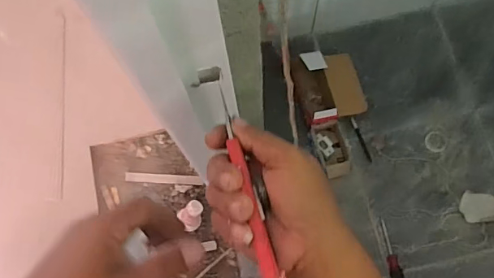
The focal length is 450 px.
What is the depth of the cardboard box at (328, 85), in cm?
132.1
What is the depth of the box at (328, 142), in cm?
131.3
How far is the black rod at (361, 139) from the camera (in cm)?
134.0
